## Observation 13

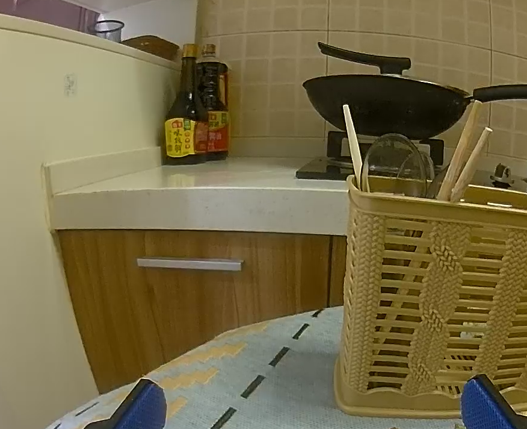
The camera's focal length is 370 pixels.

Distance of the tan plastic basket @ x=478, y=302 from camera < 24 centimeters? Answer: yes
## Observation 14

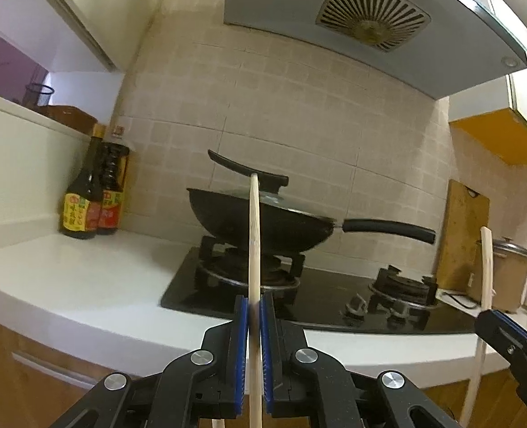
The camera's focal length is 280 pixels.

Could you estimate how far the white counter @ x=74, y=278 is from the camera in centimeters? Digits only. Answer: 33.0
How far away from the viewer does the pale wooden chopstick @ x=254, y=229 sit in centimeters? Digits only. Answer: 17.0
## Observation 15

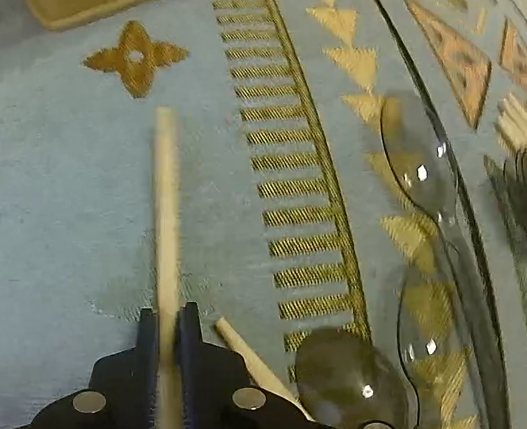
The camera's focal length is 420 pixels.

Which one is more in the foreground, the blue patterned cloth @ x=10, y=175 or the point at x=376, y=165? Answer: blue patterned cloth @ x=10, y=175
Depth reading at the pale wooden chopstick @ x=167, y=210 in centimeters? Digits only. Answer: 13.2
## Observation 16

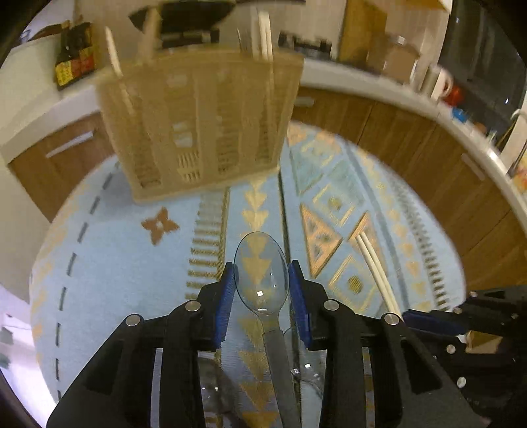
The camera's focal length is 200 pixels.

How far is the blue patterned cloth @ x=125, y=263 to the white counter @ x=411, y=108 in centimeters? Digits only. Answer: 84.0
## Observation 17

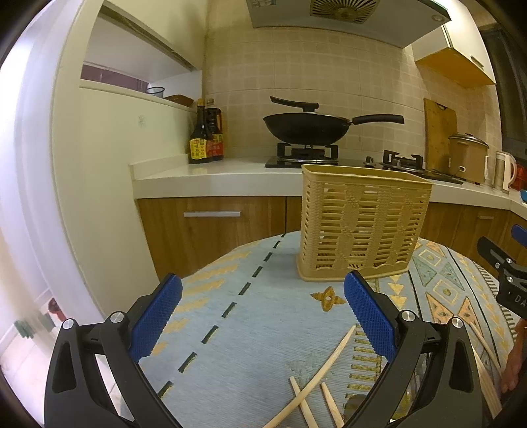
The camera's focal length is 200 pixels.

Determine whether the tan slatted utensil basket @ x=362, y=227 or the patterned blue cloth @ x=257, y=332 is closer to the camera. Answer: patterned blue cloth
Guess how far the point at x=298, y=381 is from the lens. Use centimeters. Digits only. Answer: 13.0
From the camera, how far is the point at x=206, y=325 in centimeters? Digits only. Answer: 19.3
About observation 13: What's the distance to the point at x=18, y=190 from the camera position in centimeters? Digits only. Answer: 41.7
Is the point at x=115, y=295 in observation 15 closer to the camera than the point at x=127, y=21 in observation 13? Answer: yes
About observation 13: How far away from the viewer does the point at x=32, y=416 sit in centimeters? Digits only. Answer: 39.1
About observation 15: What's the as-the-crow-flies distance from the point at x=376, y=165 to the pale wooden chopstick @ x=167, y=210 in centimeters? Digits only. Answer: 8.1
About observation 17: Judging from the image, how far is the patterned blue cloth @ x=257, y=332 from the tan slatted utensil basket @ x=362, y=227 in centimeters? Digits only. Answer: 17.3
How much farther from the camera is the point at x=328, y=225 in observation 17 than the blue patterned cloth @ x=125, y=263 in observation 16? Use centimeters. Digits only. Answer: 7.4
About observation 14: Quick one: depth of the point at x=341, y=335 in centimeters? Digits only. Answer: 35.9
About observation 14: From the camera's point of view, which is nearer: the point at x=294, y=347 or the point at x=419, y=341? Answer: point at x=294, y=347
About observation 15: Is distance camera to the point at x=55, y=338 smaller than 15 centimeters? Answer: yes
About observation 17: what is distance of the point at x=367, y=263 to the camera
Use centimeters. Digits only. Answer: 24.8
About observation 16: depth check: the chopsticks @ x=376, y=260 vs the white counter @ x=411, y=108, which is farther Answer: white counter
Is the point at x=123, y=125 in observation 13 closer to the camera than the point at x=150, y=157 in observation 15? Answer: no
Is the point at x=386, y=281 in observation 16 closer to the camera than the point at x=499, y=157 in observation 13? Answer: yes
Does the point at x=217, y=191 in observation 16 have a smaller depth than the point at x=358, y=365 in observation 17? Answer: no
